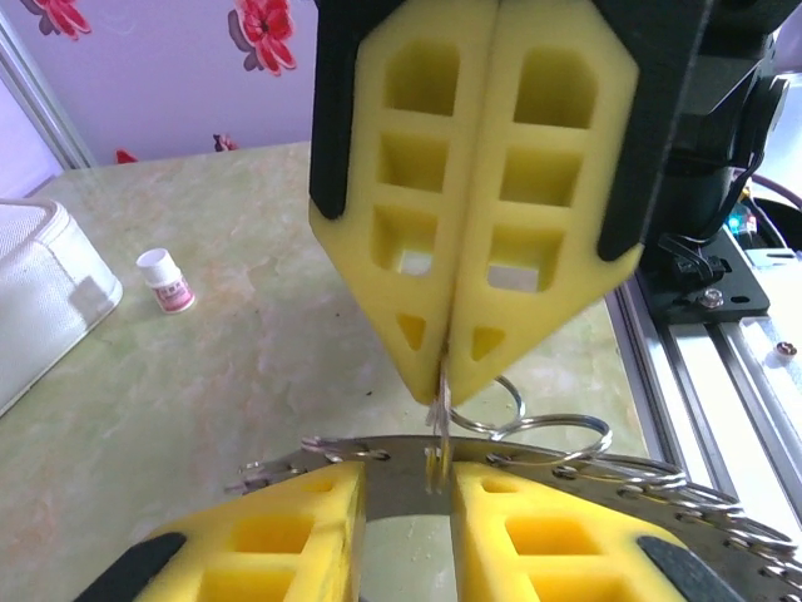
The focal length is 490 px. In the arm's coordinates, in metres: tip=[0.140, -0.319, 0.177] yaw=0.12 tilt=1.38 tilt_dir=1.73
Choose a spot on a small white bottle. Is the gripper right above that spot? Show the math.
Small white bottle: pixel (171, 289)
Going straight down, the gripper lands at: (410, 465)
Error right in the image ≈ -0.227 m
Error up in the image ≈ 0.257 m
Image right, in the arm's axes = (cos(yaw), sin(yaw)) = (cos(0.12), sin(0.12)) = (0.993, 0.120)
Image up, in the arm's axes = (-sin(yaw), cos(yaw)) = (-0.120, 0.993)
Move = error right × image right + error up × image up = -0.227 × (0.993, 0.120) + 0.257 × (-0.120, 0.993) = (-0.256, 0.228) m
New position = tip + move = (0.140, -0.319) + (-0.256, 0.228) = (-0.116, -0.091) m
Distance to move = √((-0.256)² + 0.228²) = 0.343 m
Lined up (within 0.02 m)? 0.343 ≥ 0.02, so no
